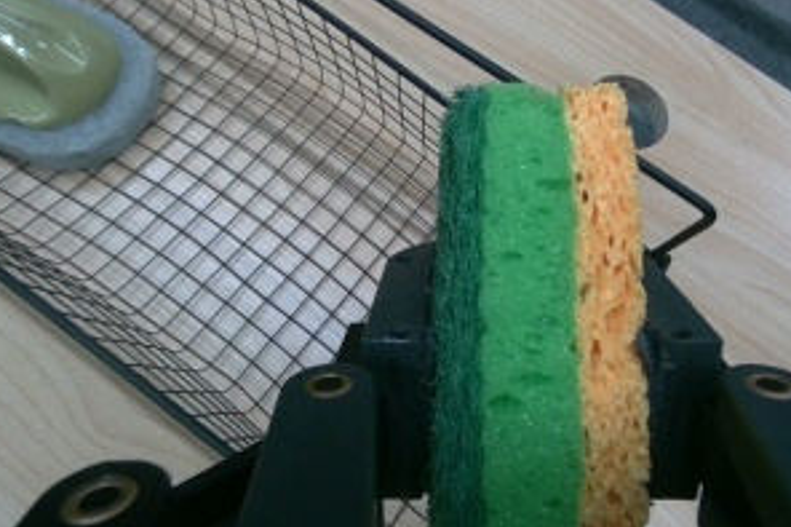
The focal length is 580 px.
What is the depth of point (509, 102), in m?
0.08
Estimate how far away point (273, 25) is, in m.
0.31
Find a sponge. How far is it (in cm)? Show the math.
Position in the image: (541, 407)
Edges: (436, 329), (634, 329)
Apparent span = 634 - 436 = 198 px
Real span ~ 2.6 cm
Distance from the camera = focal length * real span / apparent span = 580 * 2.6 / 198 = 7.6 cm
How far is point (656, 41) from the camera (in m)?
0.35
